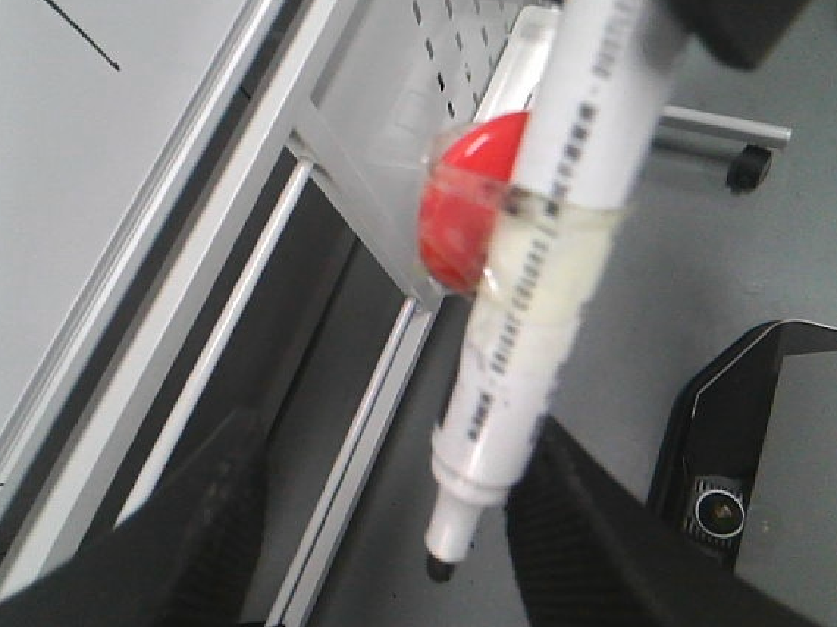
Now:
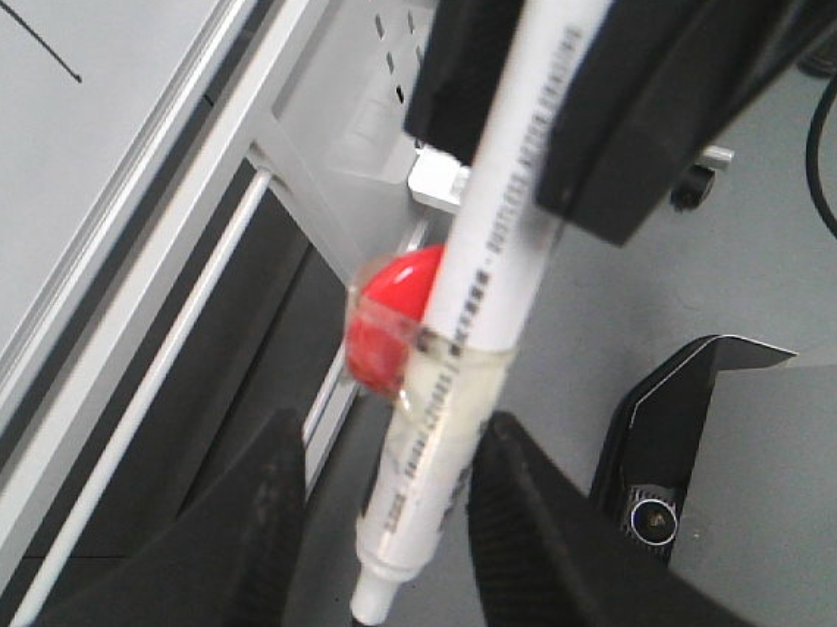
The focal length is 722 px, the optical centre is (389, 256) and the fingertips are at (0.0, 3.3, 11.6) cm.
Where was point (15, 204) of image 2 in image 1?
[58, 197]
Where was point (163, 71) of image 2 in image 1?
[197, 67]
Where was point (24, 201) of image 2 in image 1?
[66, 194]
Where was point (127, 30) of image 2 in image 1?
[162, 19]
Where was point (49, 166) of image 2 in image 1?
[90, 157]
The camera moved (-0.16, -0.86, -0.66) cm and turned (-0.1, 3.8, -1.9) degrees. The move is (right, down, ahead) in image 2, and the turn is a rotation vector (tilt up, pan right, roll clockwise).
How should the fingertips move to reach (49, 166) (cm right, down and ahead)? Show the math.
Match in image 1: (90, 157)
Lens distortion: small
Without the rotation = (90, 157) rotated by (0.1, -3.8, 1.9) degrees = (36, 142)
Parallax in y = 142 - 166 = -24 px
Pixels from centre = 142 - 256 = -114 px
Depth = (focal length * move down - pixels from centre * move ahead) / parallax = (722 * (-0.86) - (-114) * (-0.66)) / (-24) = (-620.92 - 75.24) / (-24) = -696.16 / (-24) = 29.0 cm
Right of the camera ≈ -13.5 cm
Down from the camera ≈ -3.6 cm
Offset = (right, down, depth) - fingertips = (-13.5, -3.6, 29.0) - (0.0, 3.3, 11.6) = (-13.5, -6.9, 17.4) cm
Between the fingers? no
